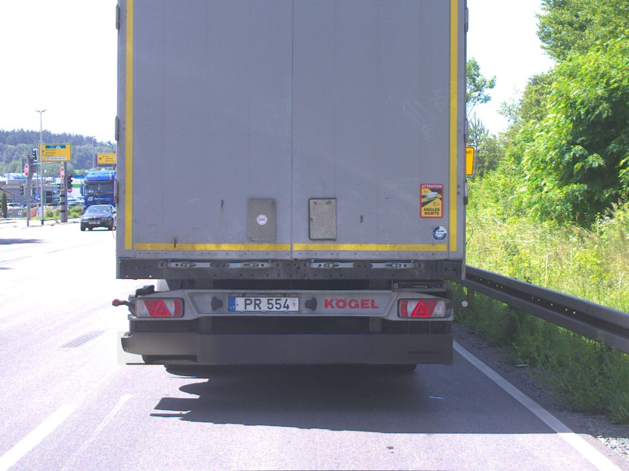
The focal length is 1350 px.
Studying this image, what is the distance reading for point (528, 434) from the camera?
930 cm

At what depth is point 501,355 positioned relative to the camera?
47.9 feet

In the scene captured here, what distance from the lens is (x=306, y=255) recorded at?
964cm

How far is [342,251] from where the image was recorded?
9.64 m

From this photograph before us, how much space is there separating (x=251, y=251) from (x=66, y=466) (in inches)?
89.9

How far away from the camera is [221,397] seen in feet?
35.2

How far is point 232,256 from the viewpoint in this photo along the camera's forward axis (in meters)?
9.68

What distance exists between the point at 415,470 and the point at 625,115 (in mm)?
21829

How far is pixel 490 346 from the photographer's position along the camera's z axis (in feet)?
50.9

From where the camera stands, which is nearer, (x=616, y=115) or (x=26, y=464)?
(x=26, y=464)

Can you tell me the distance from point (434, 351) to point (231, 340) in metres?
1.78

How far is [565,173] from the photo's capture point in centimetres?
3311

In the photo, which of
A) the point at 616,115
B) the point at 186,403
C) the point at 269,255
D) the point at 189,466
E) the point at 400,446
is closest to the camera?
the point at 189,466

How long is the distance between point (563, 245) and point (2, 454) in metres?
21.1

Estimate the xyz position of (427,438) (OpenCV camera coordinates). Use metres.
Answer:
(0.77, 1.38, 9.20)

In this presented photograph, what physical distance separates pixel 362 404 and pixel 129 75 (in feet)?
9.80

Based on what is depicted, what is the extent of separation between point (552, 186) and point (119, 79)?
82.9ft

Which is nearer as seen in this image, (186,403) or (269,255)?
(269,255)

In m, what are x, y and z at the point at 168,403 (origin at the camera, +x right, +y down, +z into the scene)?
(-1.08, 1.24, 10.00)

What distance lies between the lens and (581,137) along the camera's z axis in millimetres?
29069

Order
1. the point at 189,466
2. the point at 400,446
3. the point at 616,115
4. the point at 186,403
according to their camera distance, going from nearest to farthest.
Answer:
the point at 189,466 → the point at 400,446 → the point at 186,403 → the point at 616,115

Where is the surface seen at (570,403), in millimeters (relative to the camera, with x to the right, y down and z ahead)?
(1966, 1286, 10342)

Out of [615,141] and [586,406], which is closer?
[586,406]
